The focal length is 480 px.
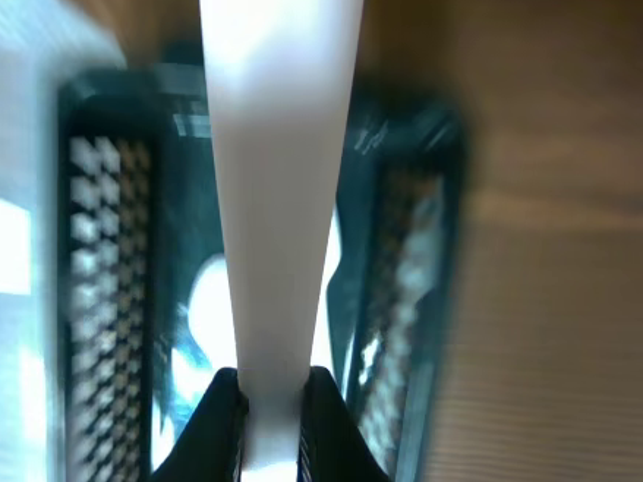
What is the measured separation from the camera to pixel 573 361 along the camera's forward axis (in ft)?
0.831

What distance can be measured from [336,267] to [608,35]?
0.160 m

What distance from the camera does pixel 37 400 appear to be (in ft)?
0.815

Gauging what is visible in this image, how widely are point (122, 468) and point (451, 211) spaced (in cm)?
21.3

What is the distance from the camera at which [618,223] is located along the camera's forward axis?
9.46 inches

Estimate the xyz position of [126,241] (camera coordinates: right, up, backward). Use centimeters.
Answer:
(-9.5, 0.0, -22.3)

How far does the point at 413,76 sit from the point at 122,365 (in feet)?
0.657

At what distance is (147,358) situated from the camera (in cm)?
23.9

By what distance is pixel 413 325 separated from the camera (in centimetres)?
24.5

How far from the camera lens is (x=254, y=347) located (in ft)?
0.282

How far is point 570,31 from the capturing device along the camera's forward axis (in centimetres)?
22.3

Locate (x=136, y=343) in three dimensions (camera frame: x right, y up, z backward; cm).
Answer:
(-9.4, -5.2, -23.5)

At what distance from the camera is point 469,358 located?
0.252 metres

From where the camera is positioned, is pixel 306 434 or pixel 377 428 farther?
pixel 377 428

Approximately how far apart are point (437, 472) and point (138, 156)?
0.226 metres

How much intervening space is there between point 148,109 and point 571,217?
206 mm

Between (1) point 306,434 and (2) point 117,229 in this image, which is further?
(2) point 117,229

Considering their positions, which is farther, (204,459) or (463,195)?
(463,195)

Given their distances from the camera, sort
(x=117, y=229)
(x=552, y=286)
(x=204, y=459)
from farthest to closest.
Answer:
(x=552, y=286)
(x=117, y=229)
(x=204, y=459)

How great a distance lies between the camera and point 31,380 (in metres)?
0.246

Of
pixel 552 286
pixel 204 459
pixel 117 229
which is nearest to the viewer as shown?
pixel 204 459

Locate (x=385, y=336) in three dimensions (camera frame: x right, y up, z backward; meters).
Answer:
(0.032, -0.048, -0.246)

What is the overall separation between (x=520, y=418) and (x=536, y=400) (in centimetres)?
1.2
